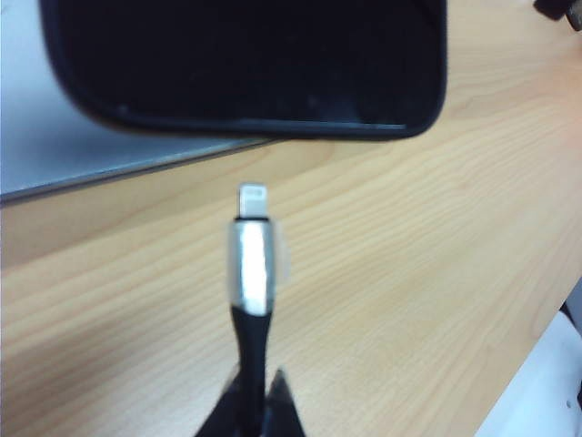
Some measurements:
How far are the fingers' ends from the phone located at (x=246, y=64)?
Answer: 0.069 m
